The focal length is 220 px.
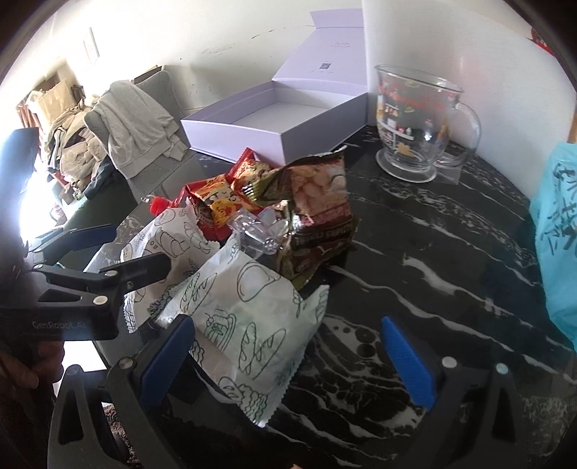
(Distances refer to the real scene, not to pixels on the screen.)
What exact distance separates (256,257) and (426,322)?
13.2 cm

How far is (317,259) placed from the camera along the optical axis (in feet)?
0.50

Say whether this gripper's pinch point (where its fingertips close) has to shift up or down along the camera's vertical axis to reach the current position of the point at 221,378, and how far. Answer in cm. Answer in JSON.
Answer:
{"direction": "down", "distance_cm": 2.8}

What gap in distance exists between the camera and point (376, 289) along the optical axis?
14.9 cm

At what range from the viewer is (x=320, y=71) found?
0.31 metres

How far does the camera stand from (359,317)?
0.14 m

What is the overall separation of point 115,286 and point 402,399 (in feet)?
0.58

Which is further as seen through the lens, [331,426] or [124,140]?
[124,140]

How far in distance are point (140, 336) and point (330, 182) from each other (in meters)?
0.19

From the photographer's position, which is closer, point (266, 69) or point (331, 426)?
point (331, 426)

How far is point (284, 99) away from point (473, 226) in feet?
1.37

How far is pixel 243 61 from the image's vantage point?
1.894 ft

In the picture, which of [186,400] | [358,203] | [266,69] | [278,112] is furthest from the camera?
[266,69]

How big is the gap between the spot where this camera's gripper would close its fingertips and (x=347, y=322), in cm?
4.3

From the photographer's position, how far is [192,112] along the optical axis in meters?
0.90

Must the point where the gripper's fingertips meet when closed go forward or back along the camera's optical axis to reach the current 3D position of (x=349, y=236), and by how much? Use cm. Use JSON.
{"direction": "forward", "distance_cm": 3.0}

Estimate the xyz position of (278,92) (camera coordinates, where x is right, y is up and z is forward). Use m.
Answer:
(-0.016, 0.331, 0.381)

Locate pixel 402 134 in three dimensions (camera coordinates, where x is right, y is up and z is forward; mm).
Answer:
(110, 110, 169)

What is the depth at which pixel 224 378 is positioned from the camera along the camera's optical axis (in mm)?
93

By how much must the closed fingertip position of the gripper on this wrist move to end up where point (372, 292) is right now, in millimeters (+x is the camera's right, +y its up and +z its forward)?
(61, 6, 20)

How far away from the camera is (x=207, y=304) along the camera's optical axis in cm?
11.4

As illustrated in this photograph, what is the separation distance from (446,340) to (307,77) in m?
0.45

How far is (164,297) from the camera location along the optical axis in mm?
139

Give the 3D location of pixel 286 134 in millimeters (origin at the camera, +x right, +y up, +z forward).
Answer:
(0, 108, 189)

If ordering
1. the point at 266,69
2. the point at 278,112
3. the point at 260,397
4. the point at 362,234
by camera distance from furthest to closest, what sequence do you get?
the point at 266,69 > the point at 278,112 > the point at 362,234 > the point at 260,397
